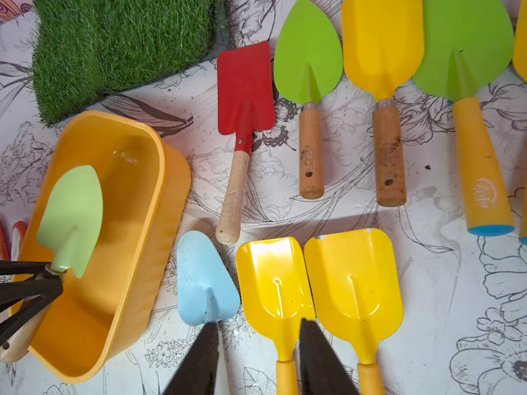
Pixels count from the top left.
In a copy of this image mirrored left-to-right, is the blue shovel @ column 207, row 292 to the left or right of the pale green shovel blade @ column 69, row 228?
Left.
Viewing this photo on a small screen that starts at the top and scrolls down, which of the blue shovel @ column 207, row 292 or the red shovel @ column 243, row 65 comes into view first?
The red shovel.
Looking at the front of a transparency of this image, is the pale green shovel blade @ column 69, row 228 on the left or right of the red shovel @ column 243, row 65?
Left.
